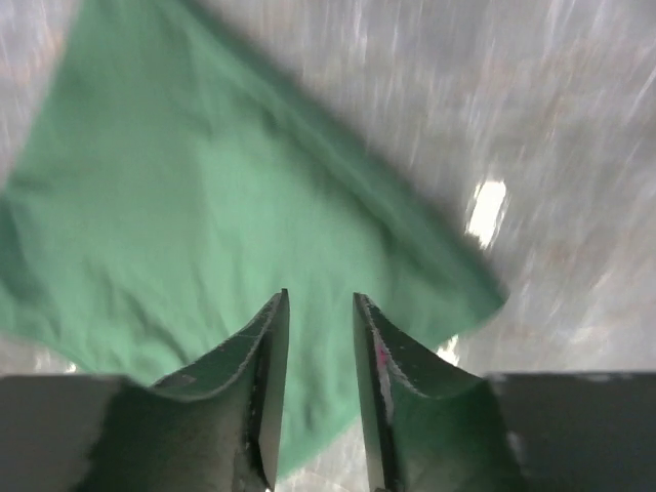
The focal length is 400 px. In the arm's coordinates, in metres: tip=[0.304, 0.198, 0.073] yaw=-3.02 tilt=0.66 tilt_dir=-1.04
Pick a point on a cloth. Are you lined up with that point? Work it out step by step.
Cloth: pixel (180, 189)
Spot straight below the gripper: (356, 257)
Error right in the image ≈ -0.100 m
Error up in the image ≈ 0.032 m
Image right, in the arm's axes = (cos(yaw), sin(yaw)) = (cos(-3.02), sin(-3.02)) = (-0.993, -0.121)
Image up, in the arm's axes = (-sin(yaw), cos(yaw)) = (0.121, -0.993)
Move = error right × image right + error up × image up = -0.100 × (-0.993, -0.121) + 0.032 × (0.121, -0.993) = (0.103, -0.020) m
Goal = tip + move = (0.304, 0.198) + (0.103, -0.020) = (0.407, 0.178) m
Distance to move = √(0.103² + (-0.020)²) = 0.105 m
Lined up (within 0.02 m)? 0.105 ≥ 0.02, so no
